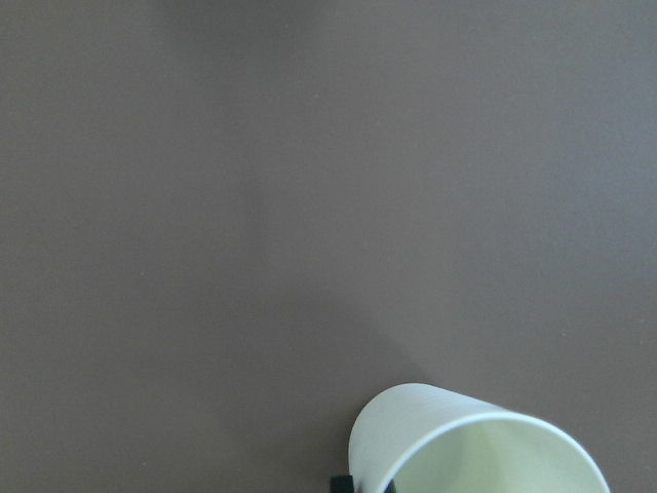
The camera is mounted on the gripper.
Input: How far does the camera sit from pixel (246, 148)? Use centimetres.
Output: 21.8
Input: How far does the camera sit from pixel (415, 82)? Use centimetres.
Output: 22.9
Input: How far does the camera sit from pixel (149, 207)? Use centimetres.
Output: 21.2
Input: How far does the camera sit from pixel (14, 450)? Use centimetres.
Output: 20.3
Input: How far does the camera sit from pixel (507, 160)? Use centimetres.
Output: 23.2
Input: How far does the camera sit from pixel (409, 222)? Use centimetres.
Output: 22.6
